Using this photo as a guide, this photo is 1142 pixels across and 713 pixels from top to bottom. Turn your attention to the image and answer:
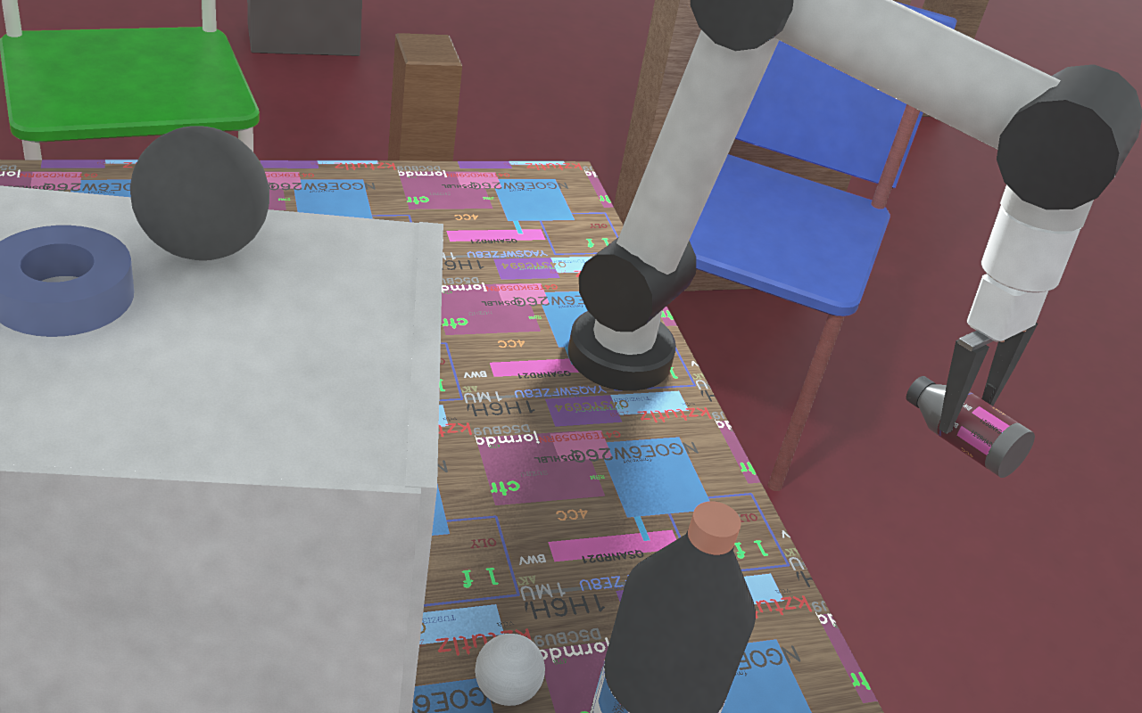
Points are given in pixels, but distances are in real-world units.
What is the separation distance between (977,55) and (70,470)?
779 millimetres

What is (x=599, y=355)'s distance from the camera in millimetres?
1282

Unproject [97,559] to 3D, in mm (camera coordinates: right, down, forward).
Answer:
(-204, 87, 500)

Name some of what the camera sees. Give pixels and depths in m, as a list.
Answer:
- ball [200,192]: 0.551 m

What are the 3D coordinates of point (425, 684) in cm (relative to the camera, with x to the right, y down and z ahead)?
(-12.0, 27.0, 95.6)

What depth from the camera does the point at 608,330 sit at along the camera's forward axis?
1281 millimetres

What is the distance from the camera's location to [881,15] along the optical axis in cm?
97.5

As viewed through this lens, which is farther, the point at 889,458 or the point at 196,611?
the point at 889,458

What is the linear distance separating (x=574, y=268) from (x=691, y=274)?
0.235 meters

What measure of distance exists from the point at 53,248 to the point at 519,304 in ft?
2.815

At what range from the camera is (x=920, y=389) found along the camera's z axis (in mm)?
1149

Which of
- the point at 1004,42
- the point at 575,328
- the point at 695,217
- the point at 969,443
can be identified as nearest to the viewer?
the point at 969,443

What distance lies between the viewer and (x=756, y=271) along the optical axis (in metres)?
2.055

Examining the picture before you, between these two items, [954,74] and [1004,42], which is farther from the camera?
[1004,42]

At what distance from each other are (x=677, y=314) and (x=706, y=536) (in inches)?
80.21

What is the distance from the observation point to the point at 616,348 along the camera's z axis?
1287 mm

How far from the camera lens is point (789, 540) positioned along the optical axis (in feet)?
3.774

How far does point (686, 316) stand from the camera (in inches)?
107.15
